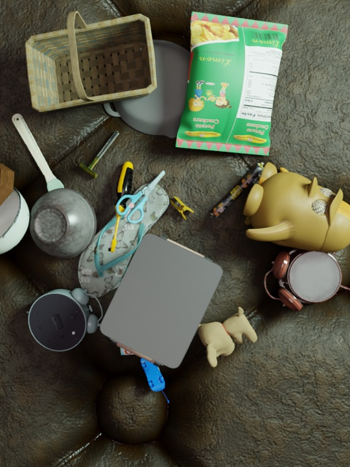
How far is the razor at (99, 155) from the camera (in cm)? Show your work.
Edge pixels: (116, 130), (92, 177)
True size across the view ≈ 10.9 cm
Apparent size = √((116 - 92)² + (177 - 130)²) = 53 px
Focal length ≈ 590 px
Distance = focal length × true size / apparent size = 590 × 10.9 / 53 = 121.3 cm
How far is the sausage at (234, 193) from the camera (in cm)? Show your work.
Edge pixels: (264, 163), (213, 216)
True size across the view ≈ 15.0 cm
Apparent size = √((264 - 213)² + (216 - 163)²) = 74 px
Distance = focal length × true size / apparent size = 590 × 15.0 / 74 = 119.6 cm
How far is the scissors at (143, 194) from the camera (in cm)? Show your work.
Edge pixels: (161, 170), (135, 224)
True size across the view ≈ 12.0 cm
Apparent size = √((161 - 135)² + (224 - 170)²) = 60 px
Distance = focal length × true size / apparent size = 590 × 12.0 / 60 = 118.0 cm
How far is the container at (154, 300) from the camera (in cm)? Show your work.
Edge pixels: (187, 247), (136, 354)
True size across the view ≈ 22.6 cm
Apparent size = √((187 - 136)² + (354 - 247)²) = 119 px
Distance = focal length × true size / apparent size = 590 × 22.6 / 119 = 112.1 cm
